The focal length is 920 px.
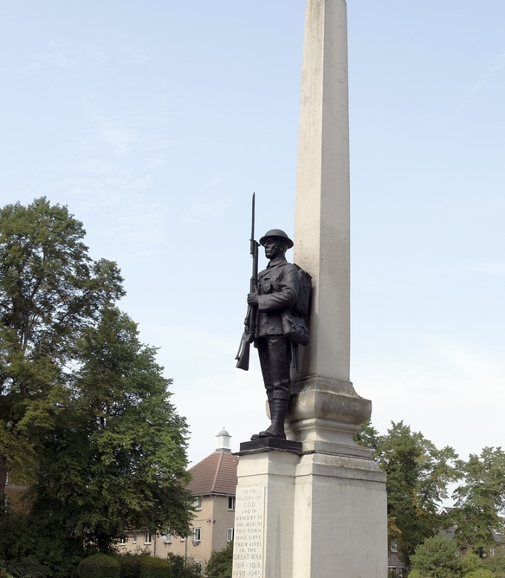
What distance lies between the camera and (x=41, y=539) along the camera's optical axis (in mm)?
46213

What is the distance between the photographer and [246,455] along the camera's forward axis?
10.2 metres

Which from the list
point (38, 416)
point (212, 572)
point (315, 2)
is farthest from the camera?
point (212, 572)

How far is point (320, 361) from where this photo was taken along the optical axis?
1081 centimetres

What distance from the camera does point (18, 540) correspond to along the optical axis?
45.5 metres

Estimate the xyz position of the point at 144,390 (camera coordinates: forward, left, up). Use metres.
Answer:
(50.29, 5.88, -5.55)

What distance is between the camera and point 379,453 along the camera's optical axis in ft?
229

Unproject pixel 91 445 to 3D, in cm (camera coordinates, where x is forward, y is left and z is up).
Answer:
(4762, 831, -812)

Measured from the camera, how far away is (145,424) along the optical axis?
48.2 metres

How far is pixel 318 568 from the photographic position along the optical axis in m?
9.55

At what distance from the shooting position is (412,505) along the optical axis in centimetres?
7015

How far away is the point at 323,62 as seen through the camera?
38.5 ft

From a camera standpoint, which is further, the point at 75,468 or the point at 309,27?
the point at 75,468

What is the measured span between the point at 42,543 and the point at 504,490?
4114cm

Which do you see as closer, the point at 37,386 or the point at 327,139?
the point at 327,139

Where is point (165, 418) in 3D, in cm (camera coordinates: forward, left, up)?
(4882, 460, -692)

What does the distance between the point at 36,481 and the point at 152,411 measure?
6841 millimetres

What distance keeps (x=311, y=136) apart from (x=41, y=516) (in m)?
40.0

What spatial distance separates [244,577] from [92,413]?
39145 mm

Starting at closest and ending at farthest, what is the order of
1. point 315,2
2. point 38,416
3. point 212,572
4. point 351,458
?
point 351,458 < point 315,2 < point 38,416 < point 212,572

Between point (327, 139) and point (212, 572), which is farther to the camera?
point (212, 572)

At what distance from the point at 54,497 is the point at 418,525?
3443 centimetres

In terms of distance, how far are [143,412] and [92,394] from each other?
10.9ft
